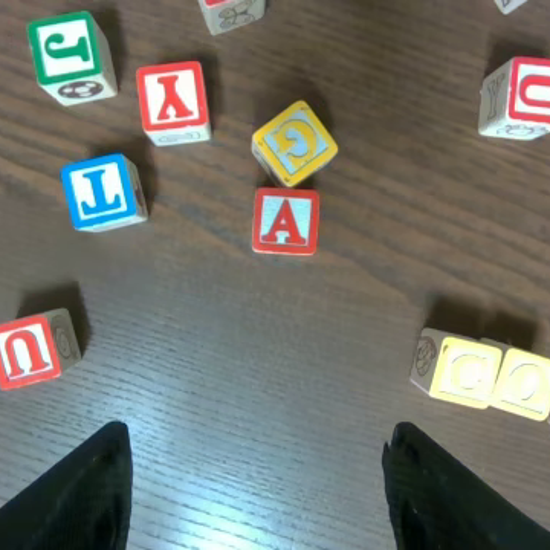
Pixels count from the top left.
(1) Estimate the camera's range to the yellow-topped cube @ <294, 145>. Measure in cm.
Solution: 22.9 centimeters.
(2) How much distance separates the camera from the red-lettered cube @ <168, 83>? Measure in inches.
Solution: 8.9 inches.
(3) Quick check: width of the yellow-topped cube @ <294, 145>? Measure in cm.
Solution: 3.2 centimeters.
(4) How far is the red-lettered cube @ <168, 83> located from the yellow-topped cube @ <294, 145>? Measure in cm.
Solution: 6.4 centimeters.
